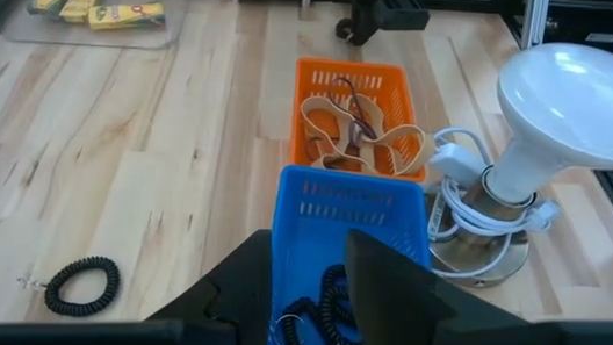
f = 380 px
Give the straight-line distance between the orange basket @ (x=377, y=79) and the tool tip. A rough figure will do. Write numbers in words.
thirty-four centimetres
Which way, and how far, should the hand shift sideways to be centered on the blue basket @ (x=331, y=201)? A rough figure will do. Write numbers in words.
three centimetres right
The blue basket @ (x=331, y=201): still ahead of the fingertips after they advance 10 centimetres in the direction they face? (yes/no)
yes
